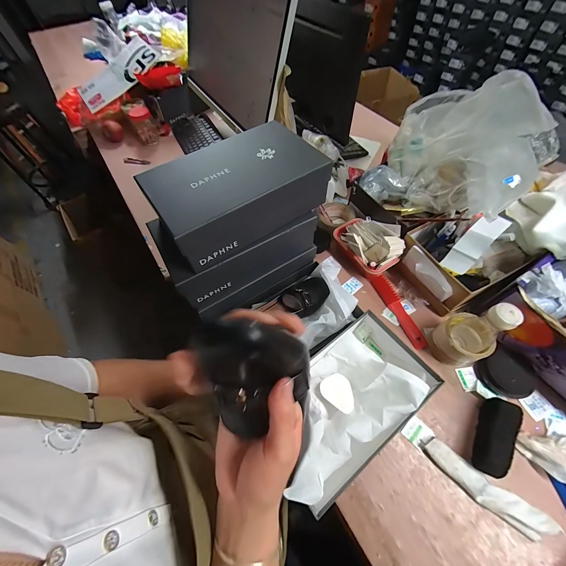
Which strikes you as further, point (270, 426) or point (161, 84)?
point (161, 84)

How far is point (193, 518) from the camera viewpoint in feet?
0.73

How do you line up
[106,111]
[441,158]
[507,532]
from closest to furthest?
[507,532] → [441,158] → [106,111]

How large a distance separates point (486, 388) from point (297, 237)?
0.48 m

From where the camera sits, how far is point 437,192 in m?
0.58

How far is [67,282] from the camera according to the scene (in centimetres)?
144.5

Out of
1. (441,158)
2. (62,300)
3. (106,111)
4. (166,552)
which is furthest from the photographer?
(62,300)

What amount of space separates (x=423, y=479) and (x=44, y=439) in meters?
0.54

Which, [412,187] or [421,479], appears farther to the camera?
[412,187]

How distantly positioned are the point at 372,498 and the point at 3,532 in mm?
474

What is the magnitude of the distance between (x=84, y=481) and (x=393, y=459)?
465mm

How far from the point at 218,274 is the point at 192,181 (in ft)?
0.54

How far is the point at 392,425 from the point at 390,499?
131 mm

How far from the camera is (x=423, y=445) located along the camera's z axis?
0.46 m

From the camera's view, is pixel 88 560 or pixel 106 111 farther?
pixel 106 111

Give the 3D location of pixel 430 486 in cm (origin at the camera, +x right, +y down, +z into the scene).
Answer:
(25.4, 35.1, 43.8)

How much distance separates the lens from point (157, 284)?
4.996 feet

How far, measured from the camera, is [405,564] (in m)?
0.39

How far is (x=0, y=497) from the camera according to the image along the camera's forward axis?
0.16m

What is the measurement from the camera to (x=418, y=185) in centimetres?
61.4

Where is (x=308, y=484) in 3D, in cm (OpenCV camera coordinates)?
(3.6, 28.2, 35.6)

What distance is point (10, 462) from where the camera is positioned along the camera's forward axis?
0.574 feet

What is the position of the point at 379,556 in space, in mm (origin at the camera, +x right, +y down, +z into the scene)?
(150, 425, 394)
